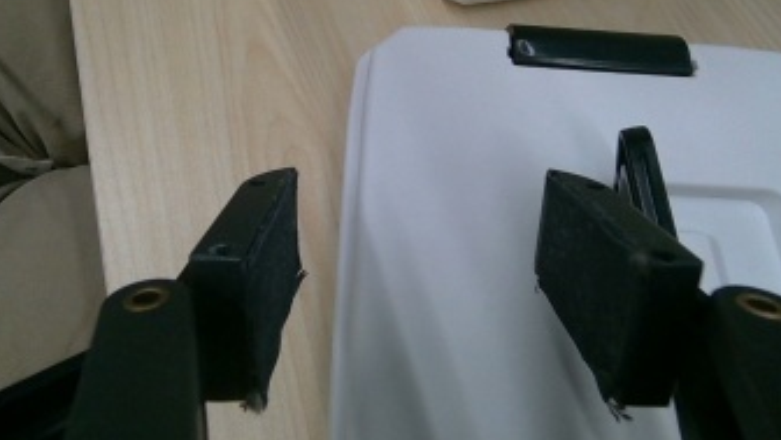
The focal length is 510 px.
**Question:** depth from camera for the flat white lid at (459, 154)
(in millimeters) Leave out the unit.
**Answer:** 163

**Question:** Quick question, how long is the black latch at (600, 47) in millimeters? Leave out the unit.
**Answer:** 67

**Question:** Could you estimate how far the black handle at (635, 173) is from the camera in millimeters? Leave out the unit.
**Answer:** 118

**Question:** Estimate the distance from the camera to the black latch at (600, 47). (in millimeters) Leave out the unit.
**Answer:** 182

